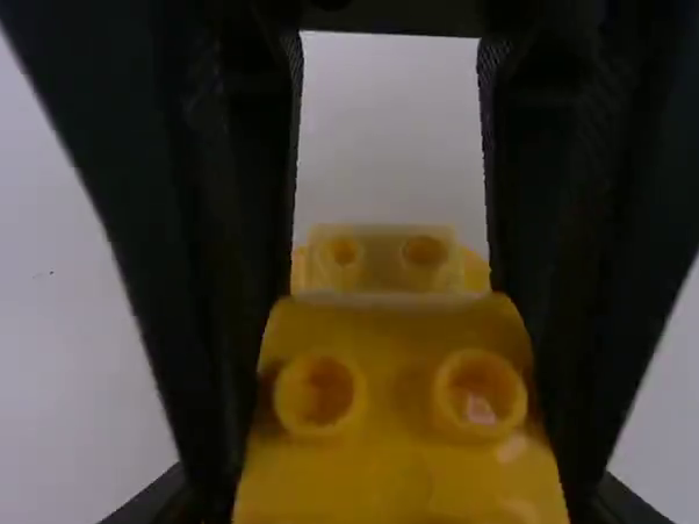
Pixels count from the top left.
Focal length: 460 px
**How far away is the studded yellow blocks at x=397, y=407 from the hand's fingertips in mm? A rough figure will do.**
47 millimetres

